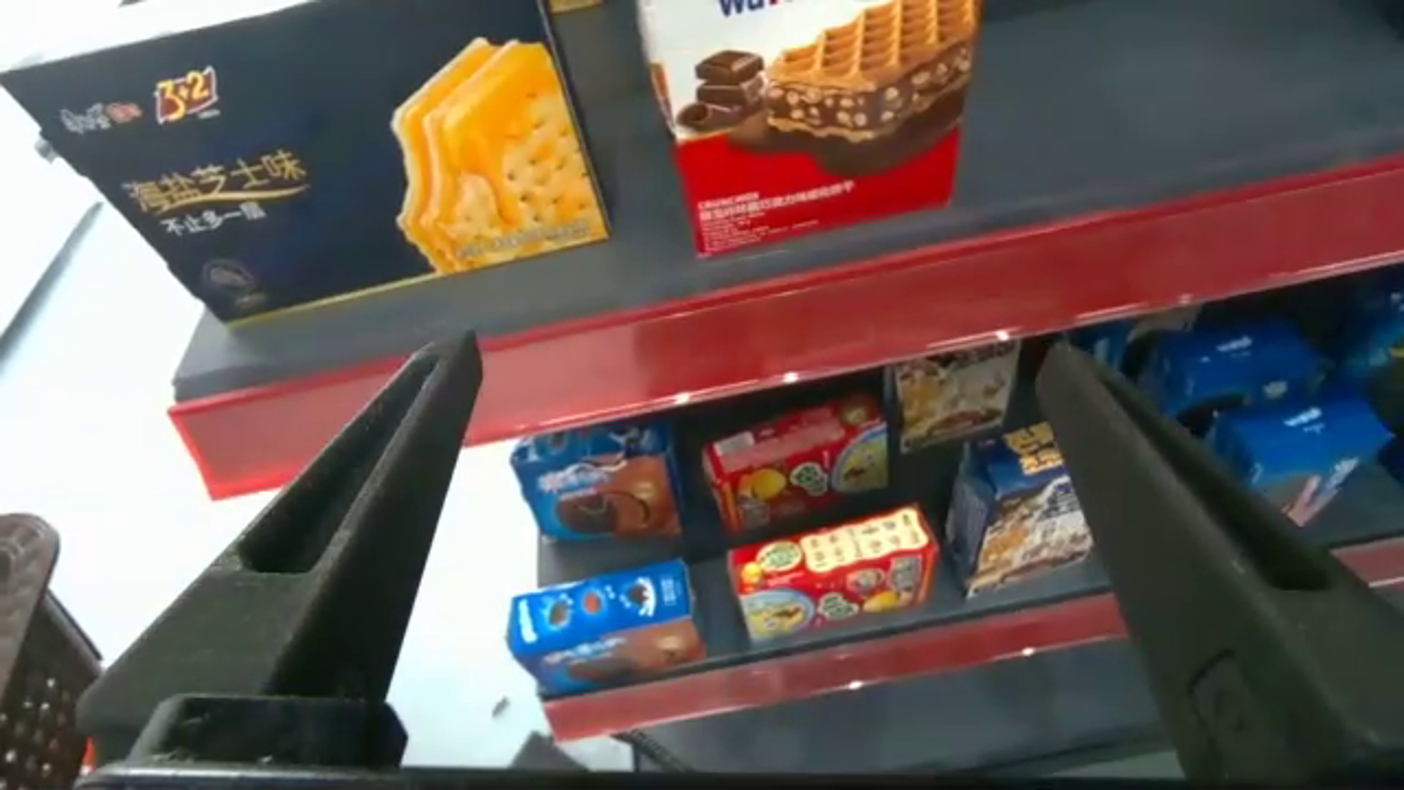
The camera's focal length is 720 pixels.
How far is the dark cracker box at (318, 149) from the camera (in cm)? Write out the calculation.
Real size ≈ 14.9 cm
Edge pixels: (105, 195), (566, 96)
Size in pixels = √((566 − 105)² + (195 − 96)²) = 472 px
Depth = focal length × real size / size in pixels = 720 × 14.9 / 472 = 22.7 cm
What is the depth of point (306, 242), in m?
0.249
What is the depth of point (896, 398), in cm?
58.5
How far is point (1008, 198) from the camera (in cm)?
25.4
